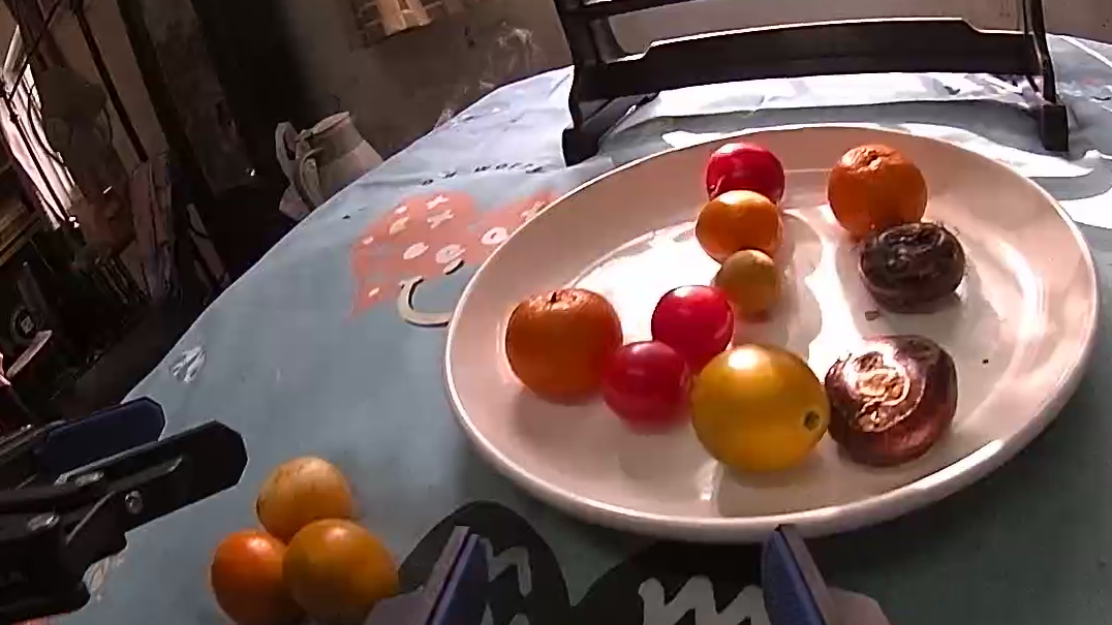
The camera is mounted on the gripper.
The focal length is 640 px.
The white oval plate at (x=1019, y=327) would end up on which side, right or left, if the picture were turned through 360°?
Right.
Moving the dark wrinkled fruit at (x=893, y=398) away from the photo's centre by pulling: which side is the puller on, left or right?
Right.
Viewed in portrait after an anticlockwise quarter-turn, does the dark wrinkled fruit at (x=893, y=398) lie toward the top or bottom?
Top.
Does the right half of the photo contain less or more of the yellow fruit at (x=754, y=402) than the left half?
More.
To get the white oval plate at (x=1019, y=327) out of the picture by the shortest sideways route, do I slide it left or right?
Right.
